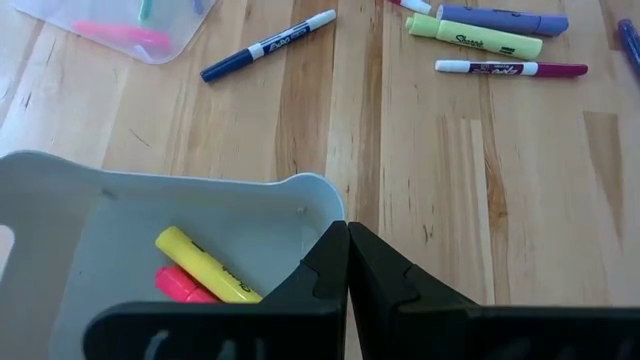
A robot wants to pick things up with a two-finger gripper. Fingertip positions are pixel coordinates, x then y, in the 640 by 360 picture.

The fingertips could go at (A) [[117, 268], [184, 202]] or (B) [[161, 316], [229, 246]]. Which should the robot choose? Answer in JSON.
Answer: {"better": "B", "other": "slips"}

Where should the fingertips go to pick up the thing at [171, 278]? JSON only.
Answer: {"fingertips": [[165, 318], [226, 245]]}

